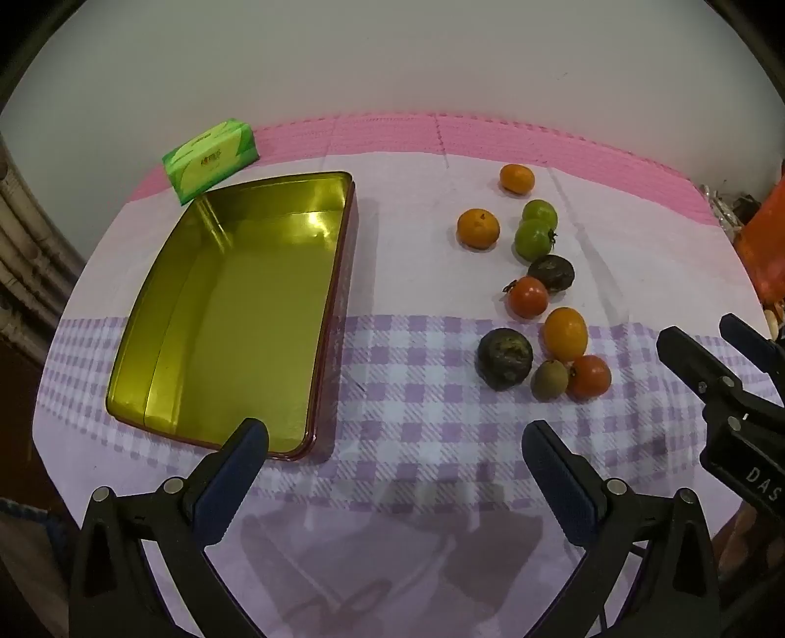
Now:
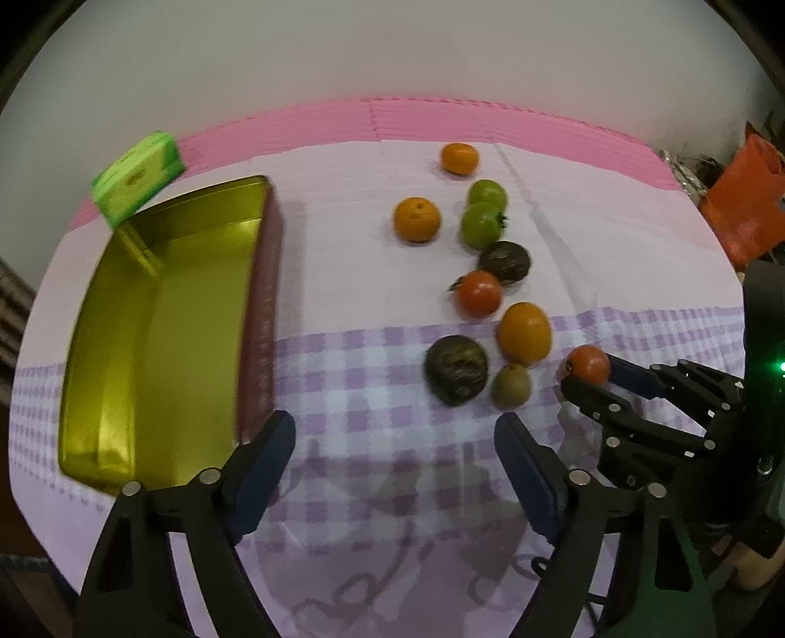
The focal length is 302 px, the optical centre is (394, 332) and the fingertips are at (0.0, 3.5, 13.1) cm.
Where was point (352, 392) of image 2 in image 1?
[412, 368]
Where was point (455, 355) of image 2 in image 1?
[506, 343]
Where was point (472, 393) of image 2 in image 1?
[517, 379]
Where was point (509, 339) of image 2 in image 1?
[550, 338]
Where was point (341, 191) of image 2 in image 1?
[410, 195]
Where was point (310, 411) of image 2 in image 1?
[373, 380]
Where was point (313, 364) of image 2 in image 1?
[378, 340]
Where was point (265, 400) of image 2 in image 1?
[335, 367]
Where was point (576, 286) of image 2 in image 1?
[611, 302]
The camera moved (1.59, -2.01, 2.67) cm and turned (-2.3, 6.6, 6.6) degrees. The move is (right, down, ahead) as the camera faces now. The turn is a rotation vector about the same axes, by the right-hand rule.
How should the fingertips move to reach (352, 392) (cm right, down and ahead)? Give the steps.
Match in image 1: (412, 368)
Lens distortion: small
With the camera's turn undone = (412, 368) rotated by (2.3, -6.6, -6.6) degrees = (381, 355)
Parallax in y = 355 - 392 = -37 px
Pixels from centre = 355 - 332 = 23 px
Depth = (focal length * move down - pixels from centre * move ahead) / parallax = (302 * (-2.01) - 23 * 2.67) / (-37) = (-607.02 - 61.41) / (-37) = -668.43 / (-37) = 18.1 cm
Right of the camera = (x - centre x) * depth / focal length = (352 - 394) * 18.1 / 302 = -2.5 cm
Down from the camera = (y - centre y) * depth / focal length = (392 - 332) * 18.1 / 302 = 3.6 cm
Offset = (right, down, depth) - fingertips = (-2.5, 3.6, 18.1) - (0.0, 3.5, 13.1) = (-2.5, 0.1, 5.0) cm
Between the fingers? no
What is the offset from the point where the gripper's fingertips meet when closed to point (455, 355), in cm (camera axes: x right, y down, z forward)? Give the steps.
Match in image 1: (506, 343)
Lens distortion: small
With the camera's turn undone = (506, 343) rotated by (2.3, -6.6, -6.6) degrees = (468, 320)
Parallax in y = 320 - 355 = -35 px
Pixels from centre = 320 - 332 = -12 px
Depth = (focal length * move down - pixels from centre * move ahead) / parallax = (302 * (-2.01) - (-12) * 2.67) / (-35) = (-607.02 - (-32.04)) / (-35) = -574.98 / (-35) = 16.4 cm
Right of the camera = (x - centre x) * depth / focal length = (455 - 394) * 16.4 / 302 = 3.3 cm
Down from the camera = (y - centre y) * depth / focal length = (355 - 332) * 16.4 / 302 = 1.2 cm
Offset = (right, down, depth) - fingertips = (3.3, 1.2, 16.4) - (0.0, 3.5, 13.1) = (3.3, -2.3, 3.3) cm
Between the fingers? no
